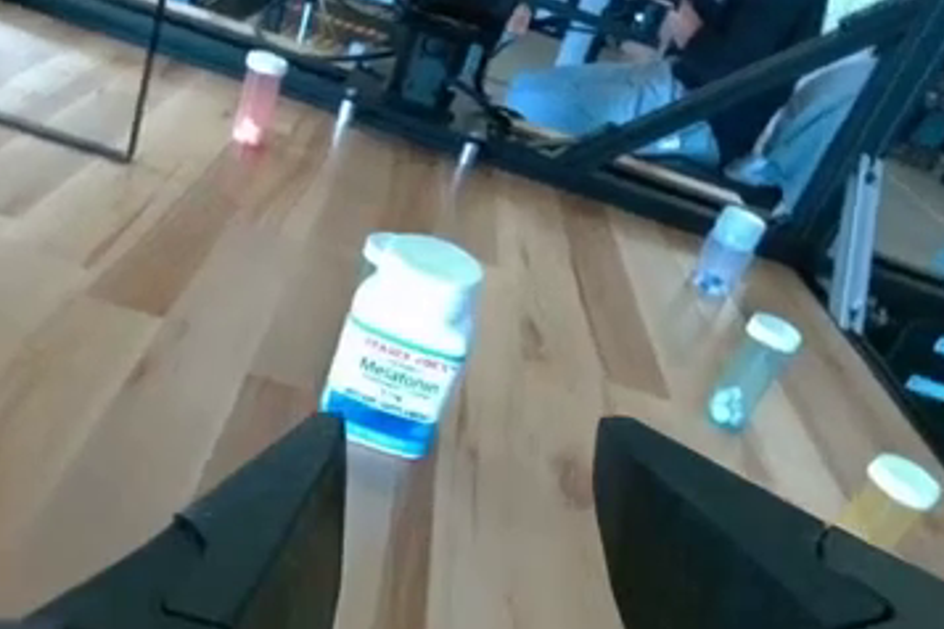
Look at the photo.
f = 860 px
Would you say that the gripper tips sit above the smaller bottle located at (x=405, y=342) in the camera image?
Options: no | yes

no

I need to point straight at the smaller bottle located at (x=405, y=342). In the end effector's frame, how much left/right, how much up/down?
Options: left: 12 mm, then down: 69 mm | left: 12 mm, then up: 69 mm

left: 12 mm, then down: 69 mm

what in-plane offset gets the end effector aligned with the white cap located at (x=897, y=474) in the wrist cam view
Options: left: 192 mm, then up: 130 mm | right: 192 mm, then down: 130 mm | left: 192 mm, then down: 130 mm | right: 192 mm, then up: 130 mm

right: 192 mm, then down: 130 mm

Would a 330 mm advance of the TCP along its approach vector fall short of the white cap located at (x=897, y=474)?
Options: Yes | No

No

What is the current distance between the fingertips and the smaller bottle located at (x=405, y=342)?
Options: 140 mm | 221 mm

221 mm

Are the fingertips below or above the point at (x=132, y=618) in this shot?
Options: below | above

above

